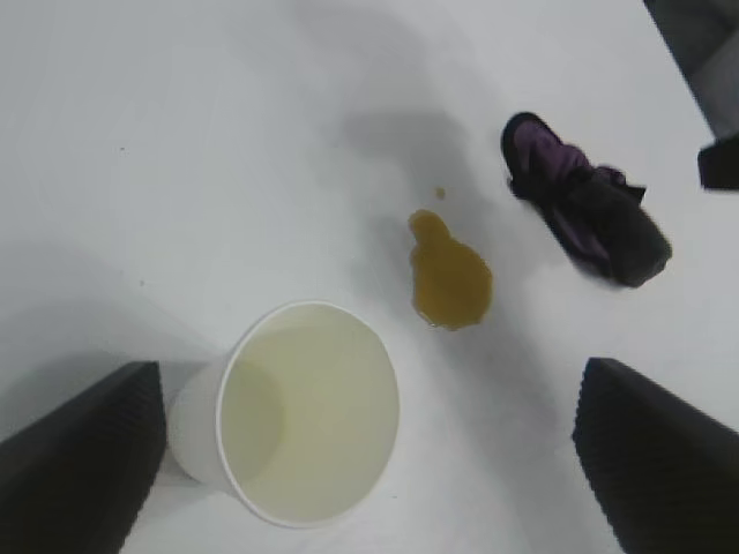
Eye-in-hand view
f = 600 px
Between the point at (702, 479) and the point at (135, 106), which is at greater depth?
1) the point at (702, 479)
2) the point at (135, 106)
2
How far does the point at (156, 172) lie from the point of view of this shot?
1) 26 centimeters
2) 13 centimeters
3) 6 centimeters
1
Quick check: how far is the point at (135, 106) from the point at (662, 149)?
1) 45 centimeters
2) 32 centimeters
1
The point at (131, 278) closer than 10 centimeters to the lens?
1) No
2) Yes
1
What's the distance to the point at (662, 149) from the camera position?
1) 99 centimeters
2) 54 centimeters
2
